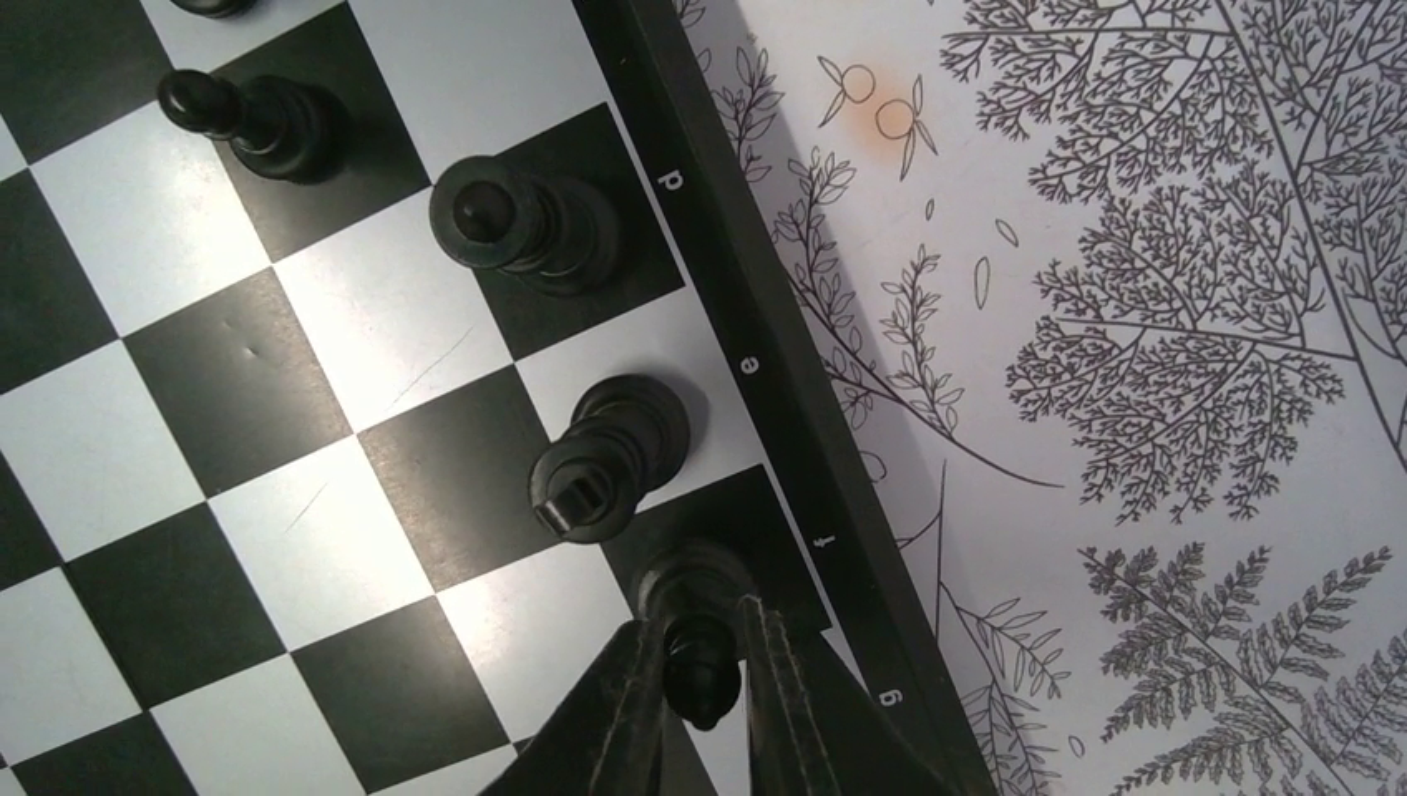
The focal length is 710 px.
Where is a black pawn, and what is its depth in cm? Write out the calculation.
Position in the image: (266, 115)
Endpoints: (170, 120), (332, 133)
Size in pixels = sqrt((332 - 170)^2 + (133 - 120)^2) = 163 px
Real size: about 2.3 cm
Distance = focal length * real size / size in pixels = 710 * 2.3 / 163 = 10.0 cm
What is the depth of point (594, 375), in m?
0.118
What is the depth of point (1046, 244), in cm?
12.6
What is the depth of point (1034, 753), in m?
0.141
